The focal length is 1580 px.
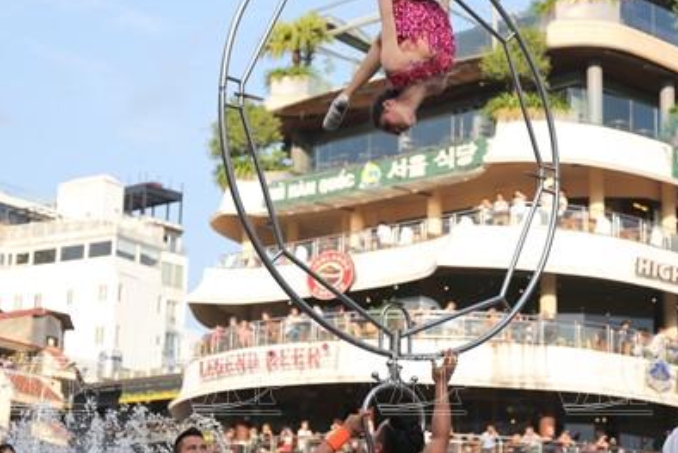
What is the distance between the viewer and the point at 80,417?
59.1 meters

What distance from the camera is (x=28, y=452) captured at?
2001 inches

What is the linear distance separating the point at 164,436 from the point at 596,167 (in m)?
15.6

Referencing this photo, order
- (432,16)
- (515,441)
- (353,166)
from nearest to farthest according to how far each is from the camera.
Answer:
(432,16) → (515,441) → (353,166)

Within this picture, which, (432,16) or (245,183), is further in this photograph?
(245,183)

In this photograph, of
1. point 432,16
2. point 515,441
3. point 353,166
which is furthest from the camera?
point 353,166

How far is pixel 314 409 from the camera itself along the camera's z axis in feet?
146

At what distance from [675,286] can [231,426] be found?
1359 cm

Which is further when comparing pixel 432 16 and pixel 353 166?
pixel 353 166

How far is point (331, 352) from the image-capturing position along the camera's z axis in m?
42.0

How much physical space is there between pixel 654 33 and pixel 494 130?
5.60 m

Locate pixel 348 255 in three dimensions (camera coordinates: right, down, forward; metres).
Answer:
(0.27, 0.82, 44.65)

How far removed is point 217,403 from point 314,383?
177 inches

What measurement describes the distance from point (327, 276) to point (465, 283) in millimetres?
3939

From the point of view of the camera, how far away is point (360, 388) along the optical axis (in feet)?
141

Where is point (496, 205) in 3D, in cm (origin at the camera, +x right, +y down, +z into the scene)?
(407, -53, 4085)

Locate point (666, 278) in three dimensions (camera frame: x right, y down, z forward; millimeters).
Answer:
(8833, 1391, 42591)

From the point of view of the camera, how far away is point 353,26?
152 feet

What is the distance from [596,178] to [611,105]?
8.06 feet

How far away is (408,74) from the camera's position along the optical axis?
10.2 meters

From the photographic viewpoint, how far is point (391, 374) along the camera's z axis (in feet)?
33.3

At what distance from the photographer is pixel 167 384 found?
62.8 m
